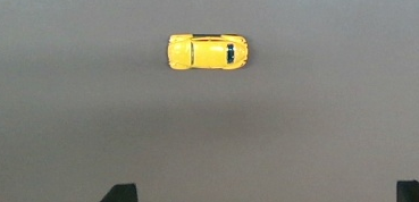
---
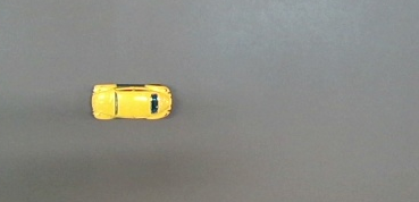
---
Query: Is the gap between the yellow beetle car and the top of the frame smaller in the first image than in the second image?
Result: yes
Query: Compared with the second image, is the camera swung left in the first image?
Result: yes
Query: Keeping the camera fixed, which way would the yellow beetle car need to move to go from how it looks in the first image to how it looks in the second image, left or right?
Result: left
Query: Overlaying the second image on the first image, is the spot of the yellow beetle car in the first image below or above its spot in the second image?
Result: above
